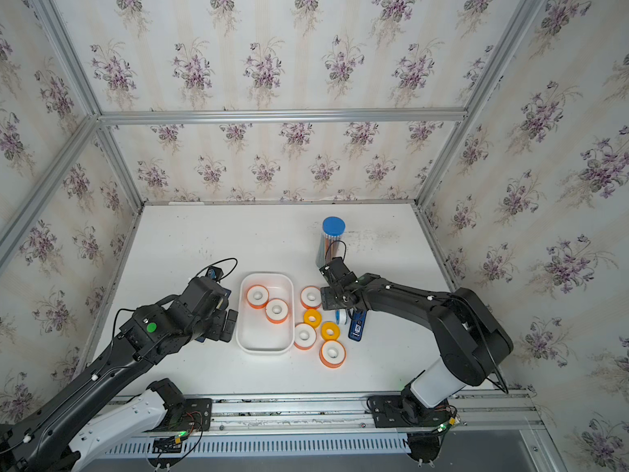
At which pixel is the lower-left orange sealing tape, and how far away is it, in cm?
(305, 336), 86.9 cm
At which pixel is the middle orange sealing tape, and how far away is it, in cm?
(258, 296), 95.0 cm
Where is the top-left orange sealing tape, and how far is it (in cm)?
(310, 296), 95.8 cm
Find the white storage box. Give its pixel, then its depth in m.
(265, 312), 0.901 m
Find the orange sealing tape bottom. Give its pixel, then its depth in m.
(332, 353), 0.845 m
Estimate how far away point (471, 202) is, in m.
1.004
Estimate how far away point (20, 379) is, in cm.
68.4
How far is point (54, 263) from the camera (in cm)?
79.7
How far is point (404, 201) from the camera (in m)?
1.283
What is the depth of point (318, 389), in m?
0.794
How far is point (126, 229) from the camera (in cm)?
118.6
